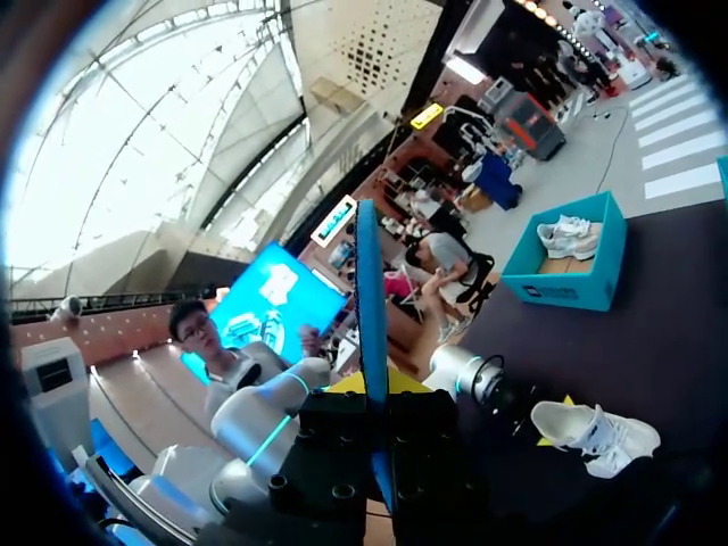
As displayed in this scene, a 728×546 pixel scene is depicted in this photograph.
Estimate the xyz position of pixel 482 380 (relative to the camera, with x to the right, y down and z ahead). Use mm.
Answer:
(222, 218, 452)

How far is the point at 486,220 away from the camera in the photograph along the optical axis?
12.936 ft

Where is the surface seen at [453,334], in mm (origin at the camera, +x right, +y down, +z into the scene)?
(679, 512, 2112)

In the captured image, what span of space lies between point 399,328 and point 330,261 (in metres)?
4.42

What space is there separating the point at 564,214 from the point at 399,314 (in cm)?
266.5

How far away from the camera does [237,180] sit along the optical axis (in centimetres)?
443.4

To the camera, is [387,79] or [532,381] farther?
[387,79]

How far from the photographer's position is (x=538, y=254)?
2.416ft

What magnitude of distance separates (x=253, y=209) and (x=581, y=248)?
6.35 meters

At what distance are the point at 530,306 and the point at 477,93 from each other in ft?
20.59

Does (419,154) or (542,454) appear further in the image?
(419,154)

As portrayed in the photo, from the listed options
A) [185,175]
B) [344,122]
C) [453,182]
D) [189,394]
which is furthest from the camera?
[453,182]

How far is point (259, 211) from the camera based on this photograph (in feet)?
17.98

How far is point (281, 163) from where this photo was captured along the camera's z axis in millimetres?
5153

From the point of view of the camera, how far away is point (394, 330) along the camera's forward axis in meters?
3.07

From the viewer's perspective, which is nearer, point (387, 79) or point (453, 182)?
point (387, 79)

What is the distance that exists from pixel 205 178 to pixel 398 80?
497.8 cm

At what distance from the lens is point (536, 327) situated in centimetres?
60.1

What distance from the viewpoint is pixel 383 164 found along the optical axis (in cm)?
673.6

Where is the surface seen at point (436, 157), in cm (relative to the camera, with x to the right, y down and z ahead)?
(164.6, -357.7, 624.2)

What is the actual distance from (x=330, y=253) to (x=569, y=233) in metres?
6.79

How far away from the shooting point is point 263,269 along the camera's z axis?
1.39m

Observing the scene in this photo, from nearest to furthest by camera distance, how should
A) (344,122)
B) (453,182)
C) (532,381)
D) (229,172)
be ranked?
(532,381), (229,172), (344,122), (453,182)
